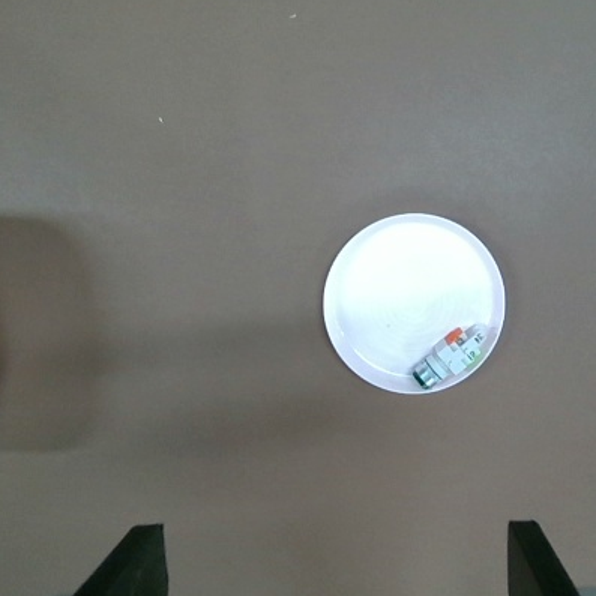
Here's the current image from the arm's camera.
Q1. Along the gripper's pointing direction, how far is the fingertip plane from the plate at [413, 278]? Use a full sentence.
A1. The forward distance from the fingertips along the tool axis to the plate at [413, 278] is 17.4 inches.

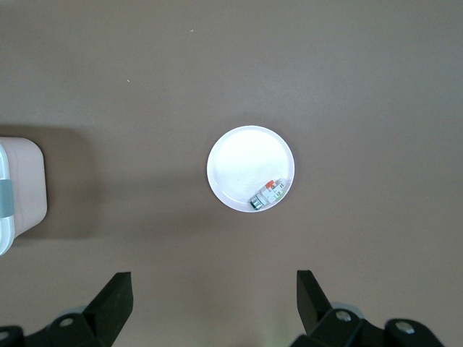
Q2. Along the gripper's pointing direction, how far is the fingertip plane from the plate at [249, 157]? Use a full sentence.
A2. The forward distance from the fingertips along the tool axis to the plate at [249, 157] is 17.4 inches.

